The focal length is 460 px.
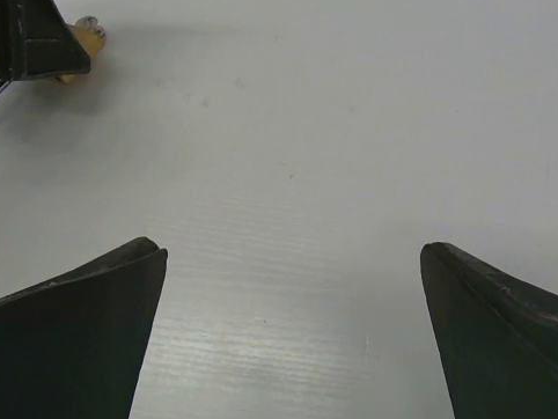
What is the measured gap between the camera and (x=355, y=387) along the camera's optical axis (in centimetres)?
24.9

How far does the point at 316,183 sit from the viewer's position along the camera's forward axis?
1.015 ft

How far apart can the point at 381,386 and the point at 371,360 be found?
0.047 feet

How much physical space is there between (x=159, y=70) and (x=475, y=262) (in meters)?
0.32

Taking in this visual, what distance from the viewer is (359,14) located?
0.38 m

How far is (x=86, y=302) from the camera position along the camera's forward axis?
0.323 ft

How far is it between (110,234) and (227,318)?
0.330 feet

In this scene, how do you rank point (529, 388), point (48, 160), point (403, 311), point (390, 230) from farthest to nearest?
point (48, 160) → point (390, 230) → point (403, 311) → point (529, 388)

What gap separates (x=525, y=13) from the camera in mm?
363

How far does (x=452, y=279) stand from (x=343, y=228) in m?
0.17

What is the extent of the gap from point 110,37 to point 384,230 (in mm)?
288

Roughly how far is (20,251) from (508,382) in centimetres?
30.8

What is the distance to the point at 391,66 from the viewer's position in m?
0.35

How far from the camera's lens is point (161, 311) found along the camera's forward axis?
0.28 m

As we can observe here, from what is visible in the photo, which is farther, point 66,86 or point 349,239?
point 66,86

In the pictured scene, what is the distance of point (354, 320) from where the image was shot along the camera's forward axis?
265mm

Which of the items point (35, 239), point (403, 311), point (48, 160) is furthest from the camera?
point (48, 160)

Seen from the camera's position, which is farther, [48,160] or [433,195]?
[48,160]

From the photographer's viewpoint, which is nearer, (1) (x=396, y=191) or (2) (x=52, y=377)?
(2) (x=52, y=377)

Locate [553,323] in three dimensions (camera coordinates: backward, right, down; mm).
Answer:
(-78, 48, 20)

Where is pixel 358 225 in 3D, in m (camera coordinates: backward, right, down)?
(-0.292, 0.051, 0.010)

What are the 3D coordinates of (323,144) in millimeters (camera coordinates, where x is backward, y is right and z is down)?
(-323, 32, -47)

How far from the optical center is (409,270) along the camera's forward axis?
275 millimetres
